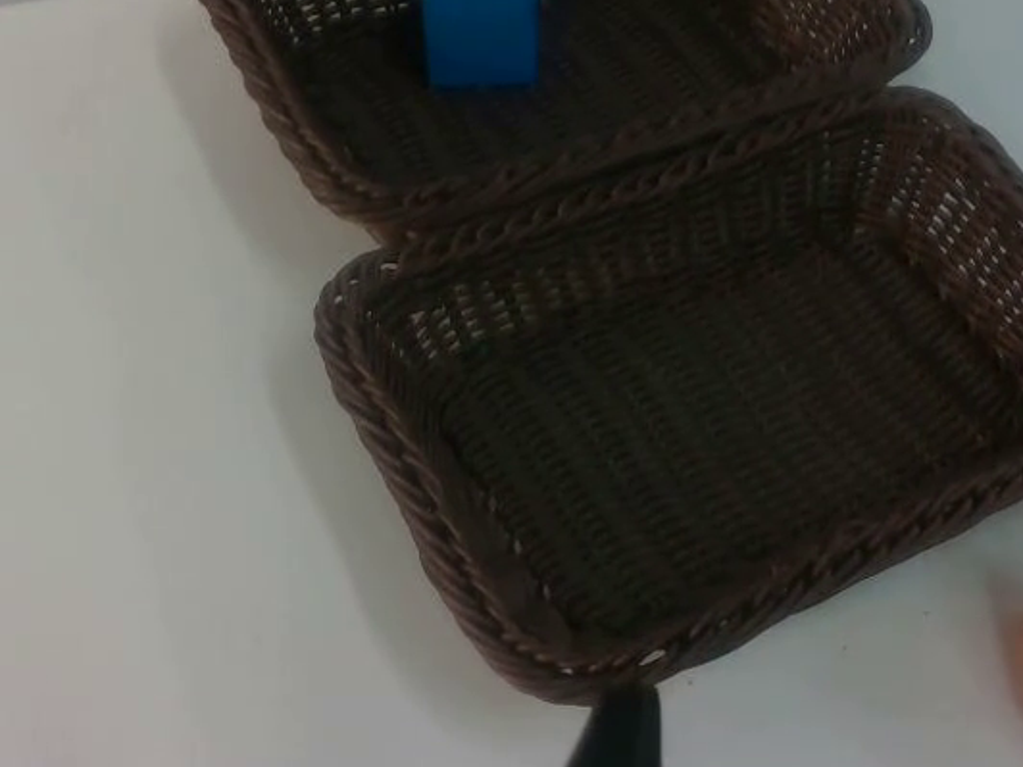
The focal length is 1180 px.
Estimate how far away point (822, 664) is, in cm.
43.9
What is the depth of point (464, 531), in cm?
38.6
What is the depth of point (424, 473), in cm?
39.2
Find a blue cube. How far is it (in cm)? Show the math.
Pixel: (481, 0)
Edge pixels: (424, 23), (537, 23)
Apparent size = 537 - 424 = 113 px
True size ~ 5.0 cm
Distance = focal length * true size / apparent size = 1180 * 5.0 / 113 = 52.2 cm
